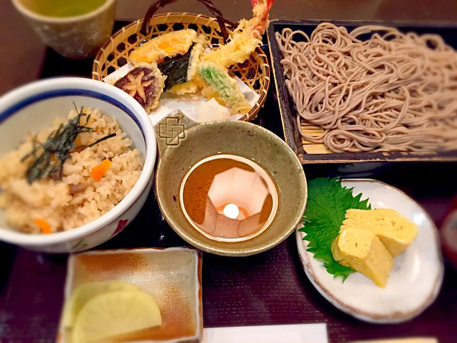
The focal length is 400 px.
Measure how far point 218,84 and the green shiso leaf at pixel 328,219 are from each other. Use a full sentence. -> The actual distance between point 218,84 and the green shiso leaf at pixel 328,219 is close to 16.4 cm.
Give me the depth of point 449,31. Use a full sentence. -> The estimated depth of point 449,31 from the camera is 21.8 cm.
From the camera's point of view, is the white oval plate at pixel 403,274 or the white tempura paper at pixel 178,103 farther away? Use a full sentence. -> Seen from the camera, of the white tempura paper at pixel 178,103 and the white oval plate at pixel 403,274 the further one is the white tempura paper.
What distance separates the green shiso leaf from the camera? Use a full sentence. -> Relative to the camera, the green shiso leaf sits at a depth of 32.7 cm.
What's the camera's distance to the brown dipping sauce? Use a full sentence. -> The distance between the camera and the brown dipping sauce comes out to 34.4 cm.
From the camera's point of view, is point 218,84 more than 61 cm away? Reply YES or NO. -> NO
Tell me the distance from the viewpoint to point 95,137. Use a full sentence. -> From the viewpoint of this photo, point 95,137 is 29.9 cm away.
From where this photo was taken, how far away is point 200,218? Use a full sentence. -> From where the picture was taken, point 200,218 is about 32.9 cm away.
